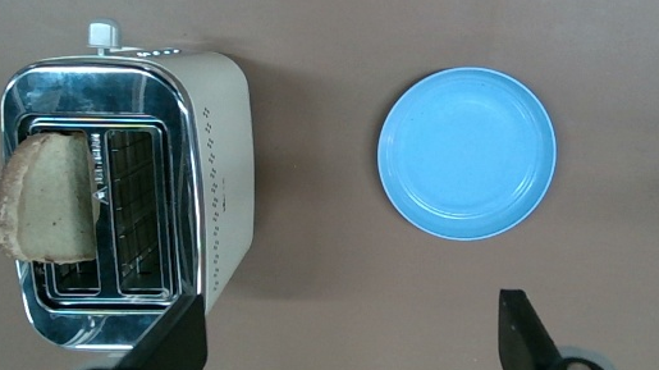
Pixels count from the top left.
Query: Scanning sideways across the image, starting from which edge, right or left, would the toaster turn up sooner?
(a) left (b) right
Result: (a) left
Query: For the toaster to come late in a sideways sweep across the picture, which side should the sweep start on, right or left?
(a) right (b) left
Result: (a) right
